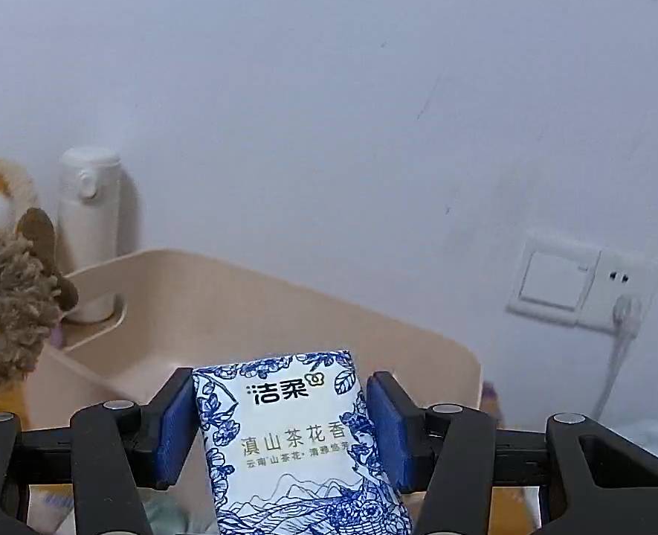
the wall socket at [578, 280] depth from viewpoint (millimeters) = 555
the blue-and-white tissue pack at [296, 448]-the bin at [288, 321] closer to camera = blue-and-white tissue pack
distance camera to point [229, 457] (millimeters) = 116
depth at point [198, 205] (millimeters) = 566
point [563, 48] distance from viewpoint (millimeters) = 484
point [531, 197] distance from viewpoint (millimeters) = 536
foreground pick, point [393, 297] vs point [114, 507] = point [114, 507]
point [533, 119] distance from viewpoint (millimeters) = 511
